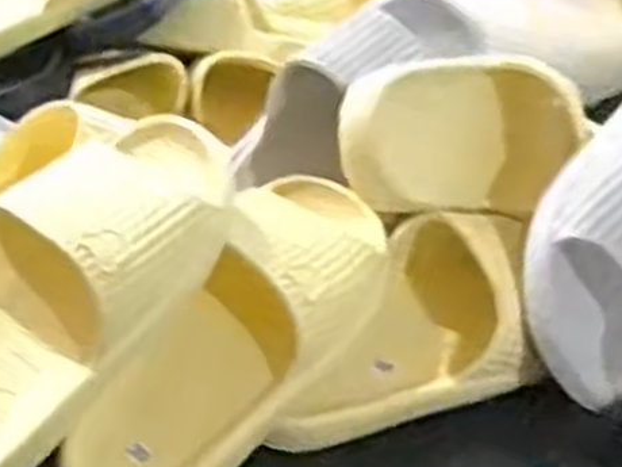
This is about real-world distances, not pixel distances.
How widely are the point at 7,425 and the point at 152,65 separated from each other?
1.252 ft

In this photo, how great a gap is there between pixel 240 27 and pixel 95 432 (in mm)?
453

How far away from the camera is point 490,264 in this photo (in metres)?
0.605

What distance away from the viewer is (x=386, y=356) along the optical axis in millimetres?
591

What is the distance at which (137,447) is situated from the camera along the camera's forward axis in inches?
19.57

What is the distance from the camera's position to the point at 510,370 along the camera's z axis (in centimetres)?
59.5

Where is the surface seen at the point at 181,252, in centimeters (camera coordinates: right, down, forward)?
(-6.4, 0.9, 50.8)

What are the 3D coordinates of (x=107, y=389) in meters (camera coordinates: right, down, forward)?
(-0.099, 0.076, 0.491)

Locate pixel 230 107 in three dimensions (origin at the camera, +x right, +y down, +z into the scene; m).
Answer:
(-0.065, -0.096, 0.808)

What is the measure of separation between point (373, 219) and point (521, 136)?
5.97 inches

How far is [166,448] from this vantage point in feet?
1.654

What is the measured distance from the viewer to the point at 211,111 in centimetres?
80.5

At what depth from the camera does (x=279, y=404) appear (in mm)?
529

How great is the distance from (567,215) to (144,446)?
0.265 meters

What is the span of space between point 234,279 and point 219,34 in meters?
0.370

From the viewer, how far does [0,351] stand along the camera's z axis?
49.8cm

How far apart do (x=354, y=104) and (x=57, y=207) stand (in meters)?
0.168

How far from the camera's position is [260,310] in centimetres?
52.9
